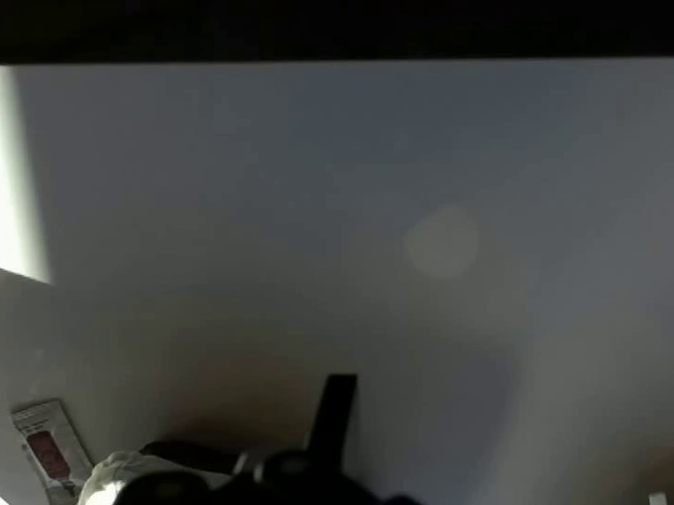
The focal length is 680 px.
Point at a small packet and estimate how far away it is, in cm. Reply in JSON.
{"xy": [54, 452], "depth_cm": 45.8}
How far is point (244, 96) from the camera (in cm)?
38.9
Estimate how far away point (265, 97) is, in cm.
39.0
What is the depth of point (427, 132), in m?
0.395
